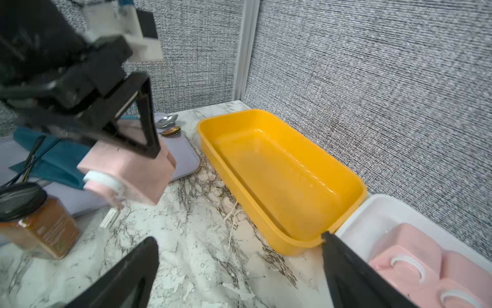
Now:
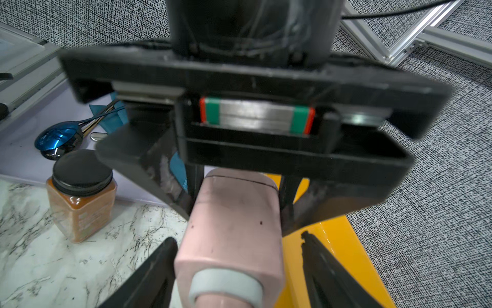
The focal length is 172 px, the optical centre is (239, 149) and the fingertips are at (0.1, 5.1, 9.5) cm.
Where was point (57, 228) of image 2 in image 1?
[39, 258]
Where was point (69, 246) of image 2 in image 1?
[56, 263]
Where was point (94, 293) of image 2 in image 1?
[95, 275]
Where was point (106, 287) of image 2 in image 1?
[103, 268]
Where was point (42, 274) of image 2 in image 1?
[44, 289]
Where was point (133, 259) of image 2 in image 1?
[116, 242]
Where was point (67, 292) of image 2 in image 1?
[72, 287]
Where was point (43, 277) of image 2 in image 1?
[46, 290]
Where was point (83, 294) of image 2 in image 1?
[86, 281]
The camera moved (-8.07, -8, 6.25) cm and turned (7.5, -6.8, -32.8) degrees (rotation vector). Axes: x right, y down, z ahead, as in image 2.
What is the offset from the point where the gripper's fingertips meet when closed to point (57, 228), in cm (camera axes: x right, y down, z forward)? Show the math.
Same point in image 1: (39, 258)
Lens distortion: small
With the camera's turn undone = (39, 258) rotated by (-7.5, 6.8, 32.8) degrees = (45, 159)
Parallax in y = 159 − 228 = -69 px
Pixels from centre = 159 − 149 = 10 px
Depth = (focal length × move down − pixels from centre × move ahead) ÷ parallax = (172 × (-8) − 10 × 6.25) ÷ (-69) = (-1376 − 62.5) ÷ (-69) = -1438.5 ÷ (-69) = 20.8 cm
Right of the camera ≈ -22.0 cm
Down from the camera ≈ 8.9 cm
From the fingertips = (right, down, depth) − fingertips = (-22.0, 8.9, 20.8) − (0.1, 5.1, 9.5) = (-22.1, 3.8, 11.3) cm
If I closed now, would that point be between the fingertips? no
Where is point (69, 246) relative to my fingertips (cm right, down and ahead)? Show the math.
Same point in image 1: (56, 263)
Lens distortion: small
With the camera's turn undone = (56, 263) rotated by (-7.5, 6.8, 32.8) degrees = (52, 172)
Parallax in y = 172 − 246 = -74 px
Pixels from centre = 172 − 149 = 23 px
Depth = (focal length × move down − pixels from centre × move ahead) ÷ parallax = (172 × (-8) − 23 × 6.25) ÷ (-74) = (-1376 − 143.75) ÷ (-74) = -1519.75 ÷ (-74) = 20.5 cm
Right of the camera ≈ -20.3 cm
Down from the camera ≈ 10.8 cm
From the fingertips = (right, down, depth) − fingertips = (-20.3, 10.8, 20.5) − (0.1, 5.1, 9.5) = (-20.4, 5.7, 11.0) cm
If I closed now, would that point be between the fingertips? no
